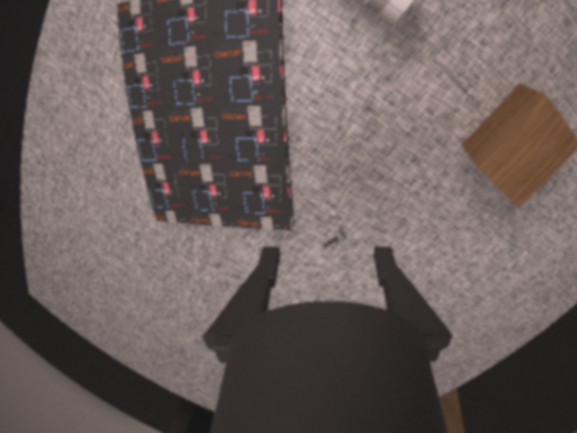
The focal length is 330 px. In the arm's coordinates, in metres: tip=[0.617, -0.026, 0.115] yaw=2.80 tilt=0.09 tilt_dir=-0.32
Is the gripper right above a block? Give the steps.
Block: at (521, 143)
Spot straight below the gripper: (340, 156)
Gap right in the image: about 0.140 m
Gap up in the image: about 0.037 m
Image right, in the arm's axes = (cos(yaw), sin(yaw)) = (cos(2.80), sin(2.80)) = (-0.942, 0.335)
Image up, in the arm's axes = (-sin(yaw), cos(yaw)) = (-0.335, -0.942)
Move = gap right * image right + gap up * image up = 0.140 * (-0.942, 0.335) + 0.037 * (-0.335, -0.942) = (-0.144, 0.012) m
New position = tip + move = (0.617, -0.026) + (-0.144, 0.012) = (0.473, -0.014) m
Length of the move = sqrt((-0.144)^2 + 0.012^2) = 0.144 m
Lined up (within 0.02 m)? 0.144 >= 0.02, so no
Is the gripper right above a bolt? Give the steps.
Bolt: at (333, 239)
Spot straight below the gripper: (340, 156)
Gap right in the image: about -0.004 m
Gap up in the image: about -0.085 m
Image right, in the arm's axes = (cos(yaw), sin(yaw)) = (cos(2.80), sin(2.80)) = (-0.942, 0.335)
Image up, in the arm's axes = (-sin(yaw), cos(yaw)) = (-0.335, -0.942)
Move = gap right * image right + gap up * image up = -0.004 * (-0.942, 0.335) + (-0.085) * (-0.335, -0.942) = (0.032, 0.079) m
New position = tip + move = (0.617, -0.026) + (0.032, 0.079) = (0.649, 0.053) m
Length of the move = sqrt(0.032^2 + 0.079^2) = 0.085 m
Lined up (within 0.02 m)? 0.085 >= 0.02, so no
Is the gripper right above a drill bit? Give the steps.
Drill bit: at (457, 82)
Spot straight below the gripper: (340, 156)
Gap right in the image: about 0.096 m
Gap up in the image: about 0.071 m
Image right, in the arm's axes = (cos(yaw), sin(yaw)) = (cos(2.80), sin(2.80)) = (-0.942, 0.335)
Image up, in the arm's axes = (-sin(yaw), cos(yaw)) = (-0.335, -0.942)
Move = gap right * image right + gap up * image up = 0.096 * (-0.942, 0.335) + 0.071 * (-0.335, -0.942) = (-0.114, -0.035) m
New position = tip + move = (0.617, -0.026) + (-0.114, -0.035) = (0.503, -0.061) m
Length of the move = sqrt((-0.114)^2 + (-0.035)^2) = 0.119 m
Lined up (within 0.02 m)? 0.119 >= 0.02, so no
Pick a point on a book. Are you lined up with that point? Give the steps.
Book: at (210, 102)
Spot straight below the gripper: (340, 156)
Gap right in the image: about -0.110 m
Gap up in the image: about 0.051 m
Image right, in the arm's axes = (cos(yaw), sin(yaw)) = (cos(2.80), sin(2.80)) = (-0.942, 0.335)
Image up, in the arm's axes = (-sin(yaw), cos(yaw)) = (-0.335, -0.942)
Move = gap right * image right + gap up * image up = -0.110 * (-0.942, 0.335) + 0.051 * (-0.335, -0.942) = (0.087, -0.085) m
New position = tip + move = (0.617, -0.026) + (0.087, -0.085) = (0.704, -0.111) m
Length of the move = sqrt(0.087^2 + (-0.085)^2) = 0.122 m
Lined up (within 0.02 m)? 0.122 >= 0.02, so no
